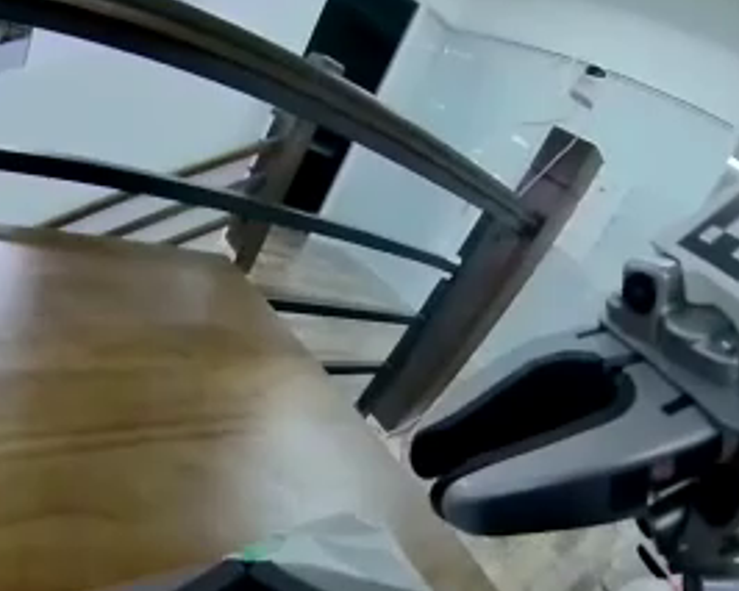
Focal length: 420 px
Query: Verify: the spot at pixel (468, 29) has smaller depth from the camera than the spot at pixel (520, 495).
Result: nope
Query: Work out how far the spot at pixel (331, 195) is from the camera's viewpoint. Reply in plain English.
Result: From where the picture was taken, the spot at pixel (331, 195) is about 436.3 centimeters away.
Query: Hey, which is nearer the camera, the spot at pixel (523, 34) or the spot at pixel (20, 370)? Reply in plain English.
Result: Between the spot at pixel (20, 370) and the spot at pixel (523, 34), the nearer to the camera turns out to be the spot at pixel (20, 370).
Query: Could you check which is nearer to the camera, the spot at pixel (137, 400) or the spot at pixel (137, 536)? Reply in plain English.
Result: Between the spot at pixel (137, 400) and the spot at pixel (137, 536), the lens is nearest to the spot at pixel (137, 536).
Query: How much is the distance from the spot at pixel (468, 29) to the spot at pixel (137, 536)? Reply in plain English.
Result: distance from the spot at pixel (468, 29) to the spot at pixel (137, 536) is roughly 465.8 centimeters
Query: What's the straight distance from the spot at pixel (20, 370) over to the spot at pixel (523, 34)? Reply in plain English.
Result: The distance of the spot at pixel (20, 370) from the spot at pixel (523, 34) is about 434.3 centimeters.
